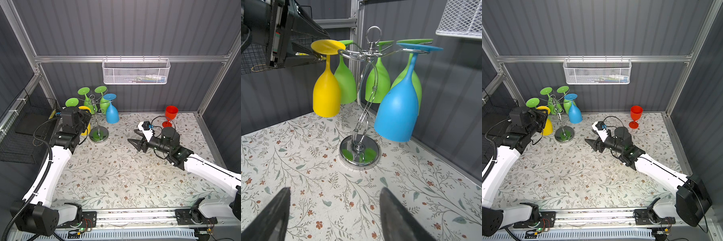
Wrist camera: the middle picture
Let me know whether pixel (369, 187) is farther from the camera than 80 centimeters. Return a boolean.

False

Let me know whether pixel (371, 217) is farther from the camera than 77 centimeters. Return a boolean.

False

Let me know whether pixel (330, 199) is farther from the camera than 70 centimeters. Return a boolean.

False

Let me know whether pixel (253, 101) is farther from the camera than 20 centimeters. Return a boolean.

True

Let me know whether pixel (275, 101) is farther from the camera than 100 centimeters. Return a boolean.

False

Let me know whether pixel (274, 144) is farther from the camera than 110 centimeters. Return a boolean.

False

